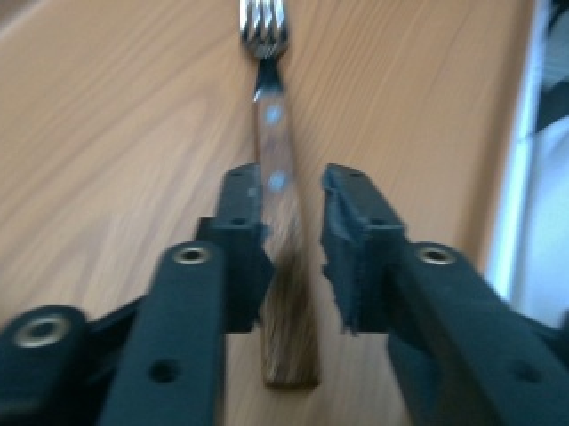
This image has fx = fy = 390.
What is the direct line distance between the fork seen at (272, 134) and the surface at (550, 219), in inches? Use a full sentence. The distance from the fork seen at (272, 134) to the surface at (550, 219) is 4.2 inches.
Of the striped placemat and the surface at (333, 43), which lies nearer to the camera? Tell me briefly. I can't find the striped placemat in this picture.
